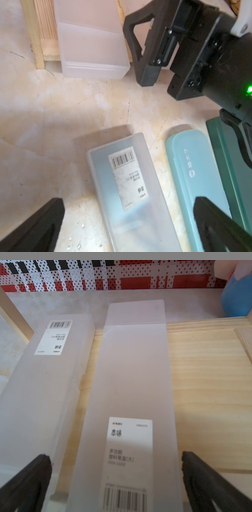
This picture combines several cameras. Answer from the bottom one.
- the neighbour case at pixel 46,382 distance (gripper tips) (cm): 10
